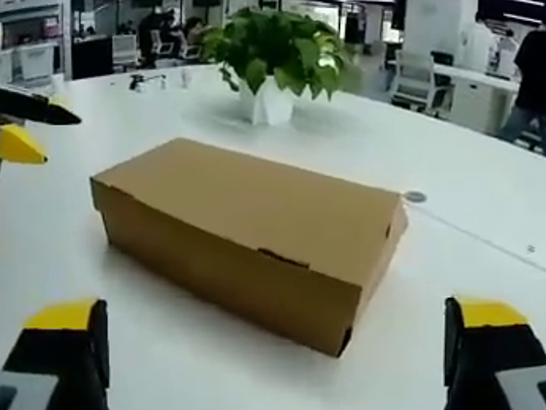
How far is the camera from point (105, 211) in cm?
33.9

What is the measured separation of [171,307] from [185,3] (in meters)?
6.606

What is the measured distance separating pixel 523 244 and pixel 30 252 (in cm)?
66.3

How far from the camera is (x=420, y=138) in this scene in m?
0.791

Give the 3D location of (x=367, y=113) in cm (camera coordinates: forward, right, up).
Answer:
(99.0, 29.9, 28.3)

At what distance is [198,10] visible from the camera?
5483 mm

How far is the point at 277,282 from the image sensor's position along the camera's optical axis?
24.8 cm

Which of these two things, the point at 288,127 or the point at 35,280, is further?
the point at 288,127

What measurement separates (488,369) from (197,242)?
0.242 m

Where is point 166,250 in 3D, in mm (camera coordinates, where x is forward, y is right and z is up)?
(307, -101, -46)

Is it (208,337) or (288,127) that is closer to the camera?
(208,337)

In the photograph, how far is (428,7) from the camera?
14.262ft

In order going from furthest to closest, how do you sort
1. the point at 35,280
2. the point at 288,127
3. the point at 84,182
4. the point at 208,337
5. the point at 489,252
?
the point at 288,127 → the point at 84,182 → the point at 489,252 → the point at 35,280 → the point at 208,337

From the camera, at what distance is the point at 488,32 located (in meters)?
3.854

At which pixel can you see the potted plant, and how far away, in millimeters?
(276,59), 692 millimeters

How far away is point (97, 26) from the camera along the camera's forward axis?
197.92 inches

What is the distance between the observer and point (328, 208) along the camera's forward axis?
0.298 meters

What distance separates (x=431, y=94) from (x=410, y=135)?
2.570 m
